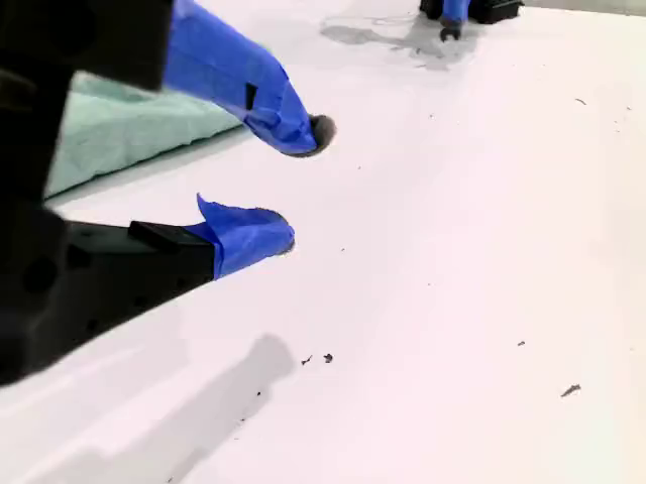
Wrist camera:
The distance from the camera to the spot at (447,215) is 20.6 cm.
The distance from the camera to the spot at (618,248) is 18.8 cm.
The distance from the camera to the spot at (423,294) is 16.6 cm.
